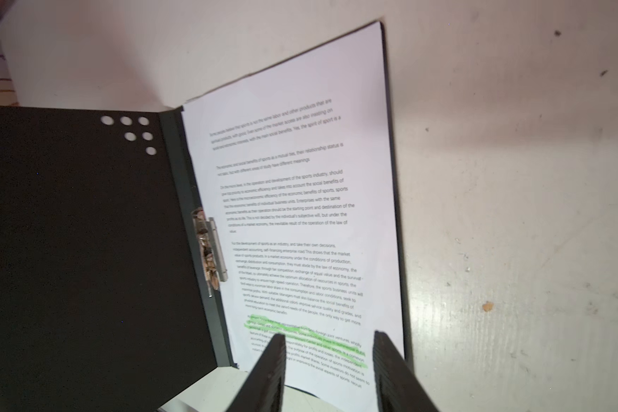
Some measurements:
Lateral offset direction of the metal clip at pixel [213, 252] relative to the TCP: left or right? Left, judging by the image.
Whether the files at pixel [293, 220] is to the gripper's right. no
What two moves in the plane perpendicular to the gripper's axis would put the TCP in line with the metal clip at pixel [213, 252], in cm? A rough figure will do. Move 13 cm left and 8 cm down.
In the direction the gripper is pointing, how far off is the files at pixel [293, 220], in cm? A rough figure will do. Still 13 cm.
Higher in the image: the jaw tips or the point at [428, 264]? The point at [428, 264] is higher in the image.
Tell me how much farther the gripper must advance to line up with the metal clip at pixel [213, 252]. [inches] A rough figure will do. 7 in ahead.
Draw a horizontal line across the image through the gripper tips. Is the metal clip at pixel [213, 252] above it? Yes.
